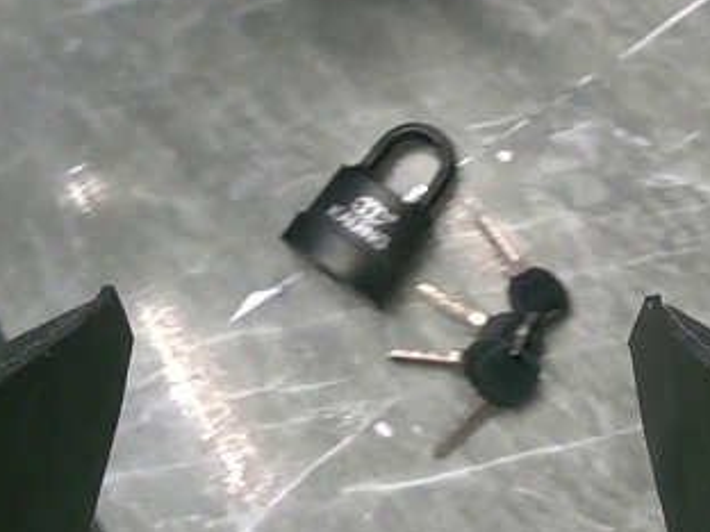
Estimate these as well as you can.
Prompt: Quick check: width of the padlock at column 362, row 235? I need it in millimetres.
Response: Approximately 51 mm.

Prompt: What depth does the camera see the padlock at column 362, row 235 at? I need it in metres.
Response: Estimated at 0.406 m.

